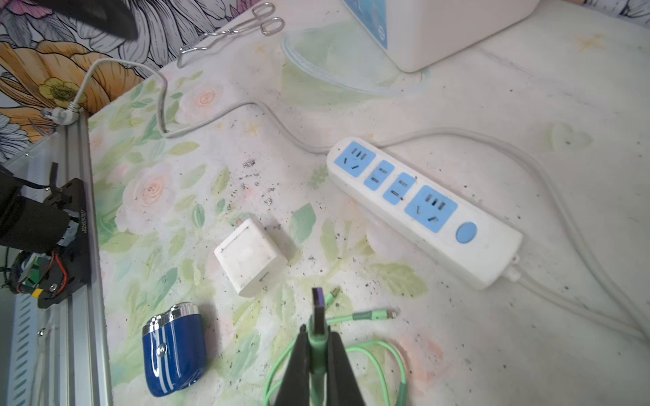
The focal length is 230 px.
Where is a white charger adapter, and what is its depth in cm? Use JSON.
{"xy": [251, 256], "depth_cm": 23.4}
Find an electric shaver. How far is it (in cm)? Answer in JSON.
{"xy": [173, 351], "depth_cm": 21.1}
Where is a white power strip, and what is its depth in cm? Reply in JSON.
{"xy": [422, 211], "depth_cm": 21.0}
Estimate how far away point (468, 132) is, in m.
0.259
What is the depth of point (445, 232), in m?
0.199
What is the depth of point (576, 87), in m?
0.252
